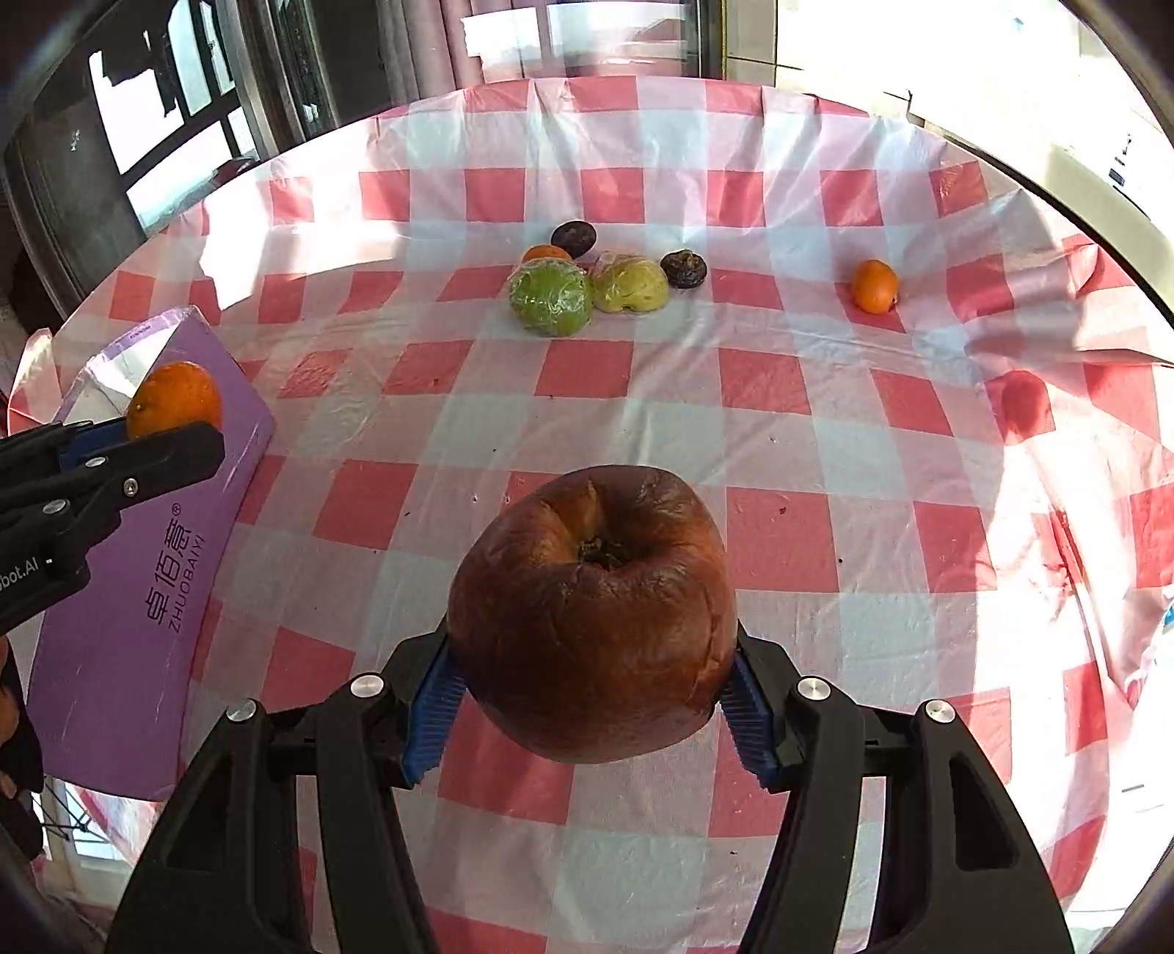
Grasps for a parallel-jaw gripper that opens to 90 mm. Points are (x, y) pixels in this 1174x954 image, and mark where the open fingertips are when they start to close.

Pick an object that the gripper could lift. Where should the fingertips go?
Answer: [[506, 295], [605, 321]]

